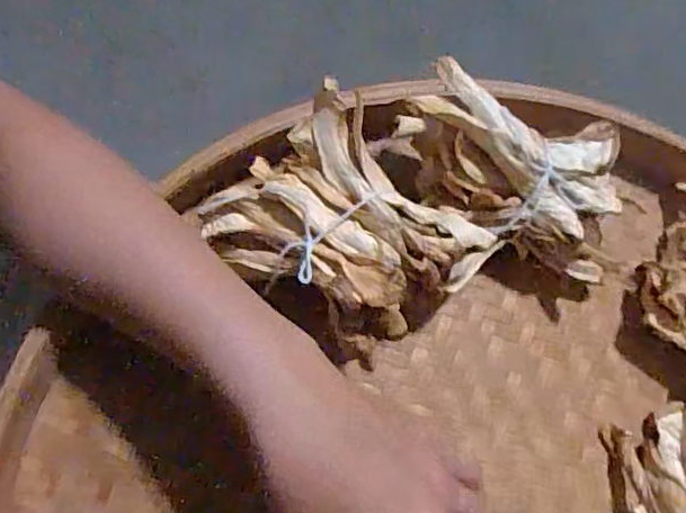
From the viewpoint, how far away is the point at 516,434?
1.352 ft

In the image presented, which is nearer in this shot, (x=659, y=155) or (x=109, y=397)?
(x=109, y=397)

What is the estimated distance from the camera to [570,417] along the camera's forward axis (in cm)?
42.2

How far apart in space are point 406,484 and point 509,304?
0.589ft

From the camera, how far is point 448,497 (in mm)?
308

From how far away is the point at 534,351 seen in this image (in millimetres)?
431

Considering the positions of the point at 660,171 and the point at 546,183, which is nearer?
the point at 546,183

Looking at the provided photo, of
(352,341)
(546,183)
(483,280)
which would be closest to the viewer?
(352,341)

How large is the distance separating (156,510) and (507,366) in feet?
0.773

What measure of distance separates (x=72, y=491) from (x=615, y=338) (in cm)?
36.3

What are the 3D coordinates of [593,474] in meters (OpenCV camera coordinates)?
(0.155, 0.135, 0.412)

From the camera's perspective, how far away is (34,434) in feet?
1.221

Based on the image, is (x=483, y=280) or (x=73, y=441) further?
(x=483, y=280)

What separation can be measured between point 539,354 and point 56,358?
30.4 cm

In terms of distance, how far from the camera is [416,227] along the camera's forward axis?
35.3cm

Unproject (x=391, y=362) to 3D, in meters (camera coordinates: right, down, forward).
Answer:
(0.030, 0.067, 0.410)

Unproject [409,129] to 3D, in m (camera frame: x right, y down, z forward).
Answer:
(0.043, -0.082, 0.409)

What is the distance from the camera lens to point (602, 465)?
1.362 feet

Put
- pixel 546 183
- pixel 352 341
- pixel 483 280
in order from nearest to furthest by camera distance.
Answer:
pixel 352 341 → pixel 546 183 → pixel 483 280

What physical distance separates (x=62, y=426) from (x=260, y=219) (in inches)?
6.71

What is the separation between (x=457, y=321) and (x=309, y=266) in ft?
0.431

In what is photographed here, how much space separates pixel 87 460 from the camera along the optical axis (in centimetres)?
37.7

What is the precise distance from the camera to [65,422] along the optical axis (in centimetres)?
37.5
